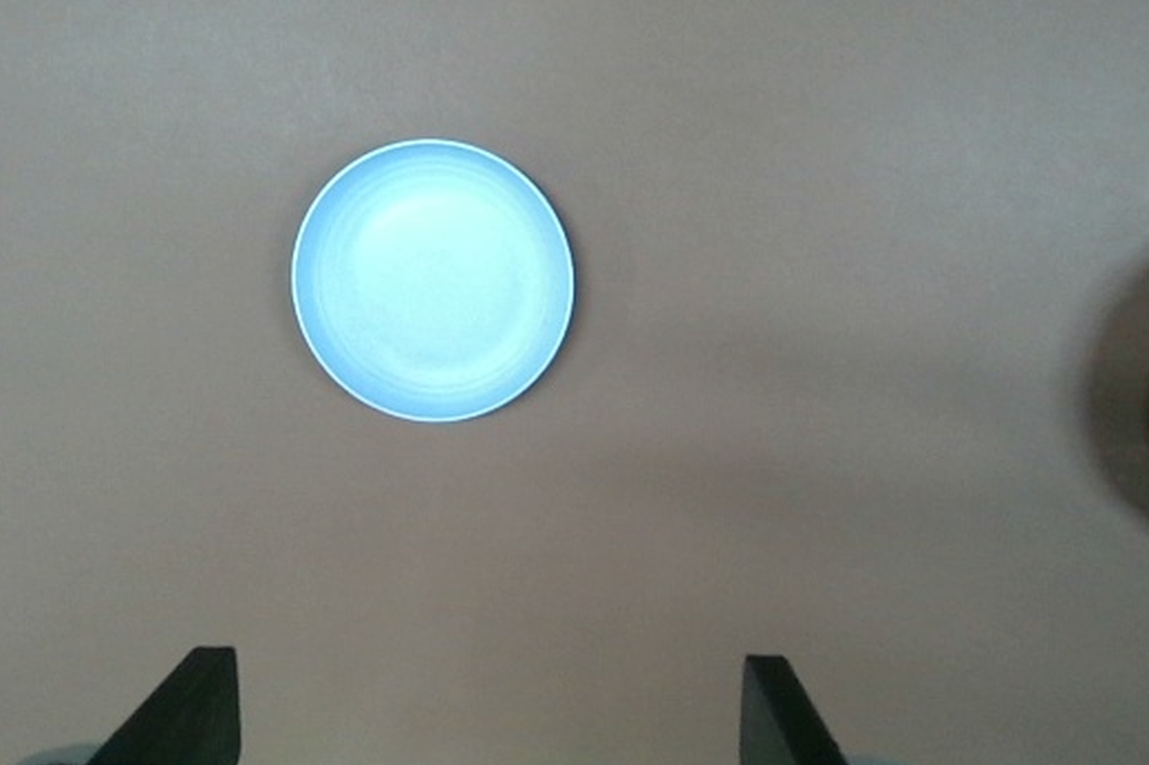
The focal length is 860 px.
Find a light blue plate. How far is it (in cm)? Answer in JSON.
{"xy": [433, 261], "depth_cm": 61.7}
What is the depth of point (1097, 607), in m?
0.68
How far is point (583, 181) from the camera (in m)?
0.61
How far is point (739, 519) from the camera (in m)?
0.67
